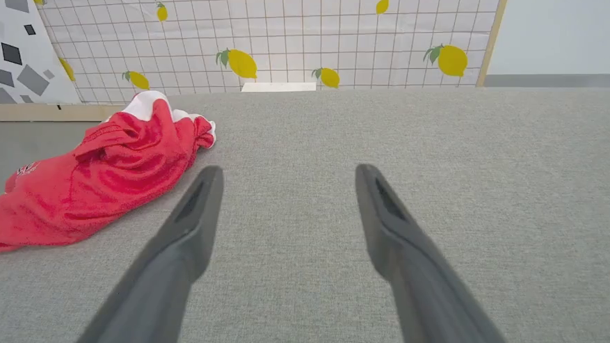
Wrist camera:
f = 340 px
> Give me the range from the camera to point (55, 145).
1020 millimeters
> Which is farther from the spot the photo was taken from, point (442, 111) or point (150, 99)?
point (442, 111)
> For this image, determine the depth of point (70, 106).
1062 millimeters
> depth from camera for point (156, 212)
303 millimeters
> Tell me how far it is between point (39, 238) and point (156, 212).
102 millimeters
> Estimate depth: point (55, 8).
847 millimeters
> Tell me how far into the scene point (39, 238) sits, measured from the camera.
277 millimeters
